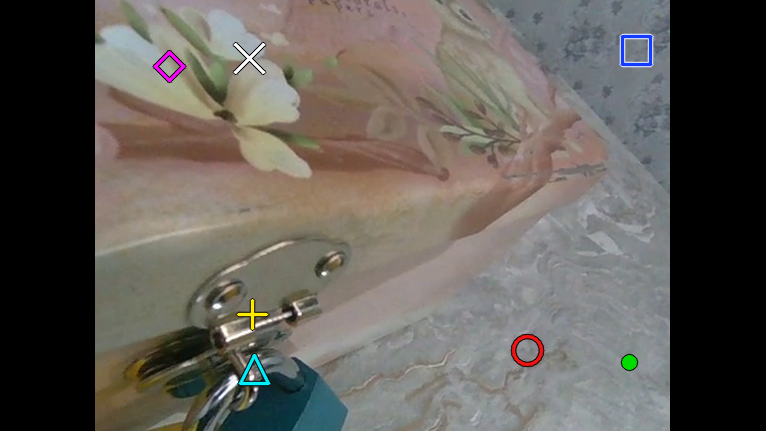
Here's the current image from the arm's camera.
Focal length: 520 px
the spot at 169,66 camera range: 2.7 inches
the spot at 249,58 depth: 3.1 inches
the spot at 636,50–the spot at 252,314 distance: 21.9 inches
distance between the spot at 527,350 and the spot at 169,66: 7.3 inches
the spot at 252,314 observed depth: 2.9 inches
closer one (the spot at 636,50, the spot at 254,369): the spot at 254,369
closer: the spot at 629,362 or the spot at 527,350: the spot at 527,350
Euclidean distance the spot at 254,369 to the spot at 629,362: 9.4 inches
